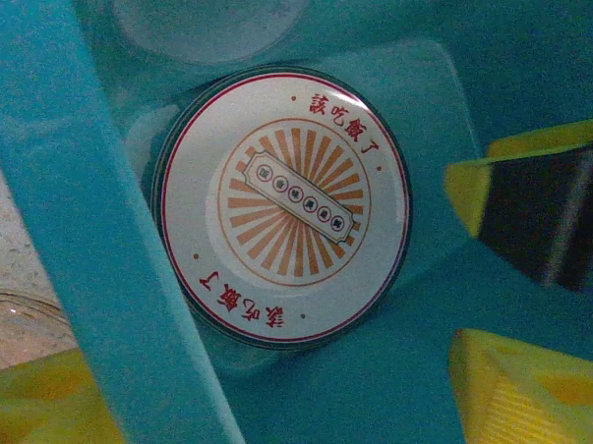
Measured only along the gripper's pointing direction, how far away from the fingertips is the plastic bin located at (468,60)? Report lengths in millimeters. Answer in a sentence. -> Along where the gripper points, the separation between its tips and the plastic bin located at (468,60) is 282 millimeters.
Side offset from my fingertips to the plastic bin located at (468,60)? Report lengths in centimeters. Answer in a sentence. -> To line the gripper up with the plastic bin located at (468,60), it needs to move 13.1 centimeters to the right.
